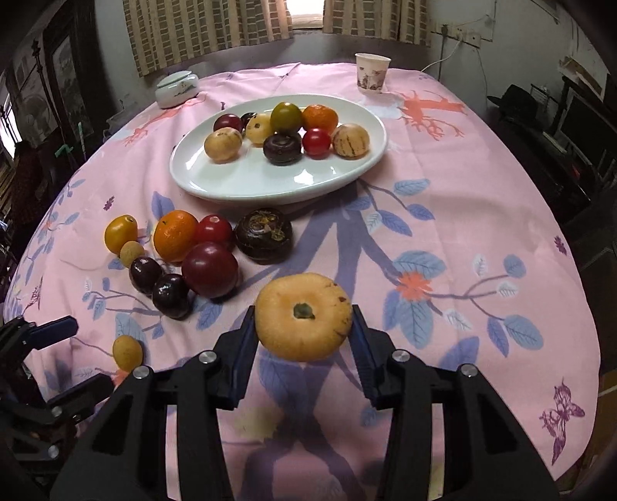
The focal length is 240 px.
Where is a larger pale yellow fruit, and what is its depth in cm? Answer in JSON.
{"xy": [303, 313], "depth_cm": 9.9}
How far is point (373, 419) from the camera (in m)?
0.11
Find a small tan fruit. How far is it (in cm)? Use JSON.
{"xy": [350, 138], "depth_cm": 22.1}
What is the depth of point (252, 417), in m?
0.12
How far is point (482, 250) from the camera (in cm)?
16.5
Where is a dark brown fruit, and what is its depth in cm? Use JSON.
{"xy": [264, 234], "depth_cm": 16.9}
